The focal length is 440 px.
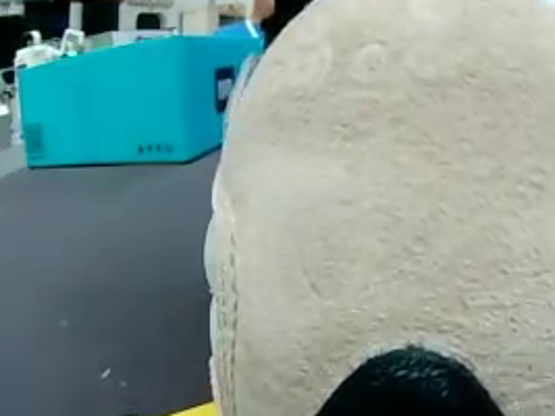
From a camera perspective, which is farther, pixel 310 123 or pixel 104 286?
pixel 104 286

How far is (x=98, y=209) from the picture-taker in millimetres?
365

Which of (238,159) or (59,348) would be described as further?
(59,348)

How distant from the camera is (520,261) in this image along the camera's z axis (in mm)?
48

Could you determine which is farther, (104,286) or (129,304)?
(104,286)

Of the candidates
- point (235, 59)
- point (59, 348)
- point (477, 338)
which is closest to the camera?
point (477, 338)

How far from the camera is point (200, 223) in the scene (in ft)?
1.02

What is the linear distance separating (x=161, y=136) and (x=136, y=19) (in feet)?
24.45

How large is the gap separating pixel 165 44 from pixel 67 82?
163 millimetres

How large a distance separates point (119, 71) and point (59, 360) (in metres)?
0.38

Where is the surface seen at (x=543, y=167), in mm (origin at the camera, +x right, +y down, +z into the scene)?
(33, -6, 49)

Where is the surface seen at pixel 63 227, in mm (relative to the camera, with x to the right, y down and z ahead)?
(-179, 13, 331)

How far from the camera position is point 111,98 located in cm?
49.2

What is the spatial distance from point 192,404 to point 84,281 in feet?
0.43

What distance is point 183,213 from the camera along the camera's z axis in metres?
0.34

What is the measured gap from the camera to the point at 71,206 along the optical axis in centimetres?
38.2

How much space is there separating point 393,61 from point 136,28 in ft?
25.80

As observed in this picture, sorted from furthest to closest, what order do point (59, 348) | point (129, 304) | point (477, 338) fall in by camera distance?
point (129, 304), point (59, 348), point (477, 338)

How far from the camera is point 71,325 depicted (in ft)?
0.66

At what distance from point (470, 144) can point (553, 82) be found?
0.01 meters

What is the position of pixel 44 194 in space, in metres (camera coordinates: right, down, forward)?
(-0.259, -0.018, 0.433)

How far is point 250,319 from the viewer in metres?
0.06

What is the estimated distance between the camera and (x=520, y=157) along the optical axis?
49 millimetres
